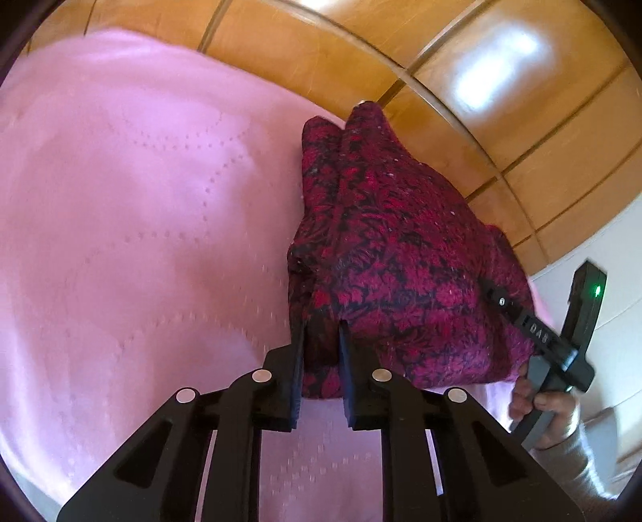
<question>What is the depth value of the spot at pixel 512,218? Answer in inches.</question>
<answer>25.1</answer>
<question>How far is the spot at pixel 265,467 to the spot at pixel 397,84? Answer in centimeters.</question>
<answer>58.5</answer>
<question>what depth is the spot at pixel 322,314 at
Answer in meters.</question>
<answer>0.120</answer>
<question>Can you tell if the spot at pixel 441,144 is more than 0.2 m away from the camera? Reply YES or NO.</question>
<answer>YES</answer>
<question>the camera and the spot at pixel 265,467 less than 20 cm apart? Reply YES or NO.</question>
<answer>YES</answer>
